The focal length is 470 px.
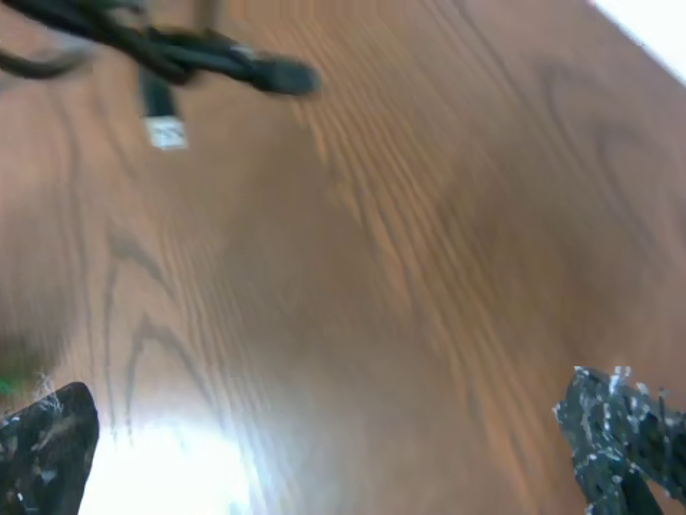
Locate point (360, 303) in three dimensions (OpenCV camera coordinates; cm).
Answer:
(1.5, 4.0, 40.6)

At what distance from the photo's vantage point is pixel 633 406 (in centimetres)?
8.1

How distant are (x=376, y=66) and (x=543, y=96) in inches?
7.02

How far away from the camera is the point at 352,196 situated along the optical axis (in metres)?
0.451

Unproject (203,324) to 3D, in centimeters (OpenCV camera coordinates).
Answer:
(-12.5, 5.9, 40.8)

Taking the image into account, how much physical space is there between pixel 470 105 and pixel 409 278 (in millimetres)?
204

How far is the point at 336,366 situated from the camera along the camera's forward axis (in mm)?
385

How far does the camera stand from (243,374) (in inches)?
15.27

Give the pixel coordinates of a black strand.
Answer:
[200, 57]

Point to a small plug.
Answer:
(163,132)

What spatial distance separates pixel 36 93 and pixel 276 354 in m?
0.456

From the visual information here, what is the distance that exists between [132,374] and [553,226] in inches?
15.51

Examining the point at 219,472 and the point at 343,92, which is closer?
the point at 219,472

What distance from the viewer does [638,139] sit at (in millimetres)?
452

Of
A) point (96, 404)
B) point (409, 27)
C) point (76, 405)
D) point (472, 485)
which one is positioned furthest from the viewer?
point (409, 27)

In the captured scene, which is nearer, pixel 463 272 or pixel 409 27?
pixel 463 272

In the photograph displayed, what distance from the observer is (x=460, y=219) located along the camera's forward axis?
0.432 metres

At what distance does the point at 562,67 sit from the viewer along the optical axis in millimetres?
496

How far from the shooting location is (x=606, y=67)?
49.2 centimetres
